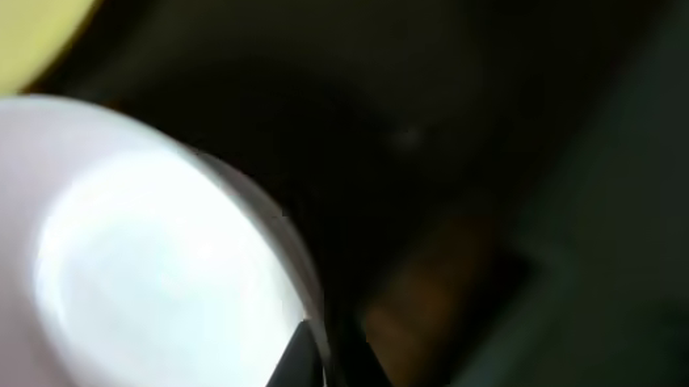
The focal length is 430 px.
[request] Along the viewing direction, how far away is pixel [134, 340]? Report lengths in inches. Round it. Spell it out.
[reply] five inches
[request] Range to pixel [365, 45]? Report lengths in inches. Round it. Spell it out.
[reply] six inches
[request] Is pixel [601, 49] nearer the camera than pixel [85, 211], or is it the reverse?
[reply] pixel [85, 211]
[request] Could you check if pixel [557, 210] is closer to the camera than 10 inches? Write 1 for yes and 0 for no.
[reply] 1
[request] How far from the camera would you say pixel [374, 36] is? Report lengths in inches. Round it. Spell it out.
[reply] six inches
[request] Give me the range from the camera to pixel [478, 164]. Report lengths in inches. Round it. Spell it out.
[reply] six inches
